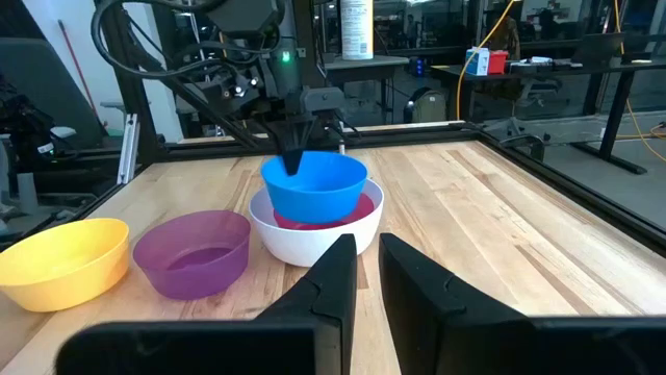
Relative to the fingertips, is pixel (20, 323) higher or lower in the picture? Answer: lower
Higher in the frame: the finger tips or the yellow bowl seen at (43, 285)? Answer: the finger tips
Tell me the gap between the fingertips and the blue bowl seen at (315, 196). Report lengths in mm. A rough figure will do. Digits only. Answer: 222
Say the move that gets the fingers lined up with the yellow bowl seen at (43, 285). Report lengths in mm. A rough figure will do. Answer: 280 to the left / 134 down
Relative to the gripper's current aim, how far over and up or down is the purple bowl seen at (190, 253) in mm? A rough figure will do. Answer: 189 to the left / 161 down
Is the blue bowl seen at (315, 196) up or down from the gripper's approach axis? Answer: down
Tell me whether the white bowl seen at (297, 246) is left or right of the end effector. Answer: left
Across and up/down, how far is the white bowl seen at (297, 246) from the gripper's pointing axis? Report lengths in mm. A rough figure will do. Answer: 52 to the left / 116 down
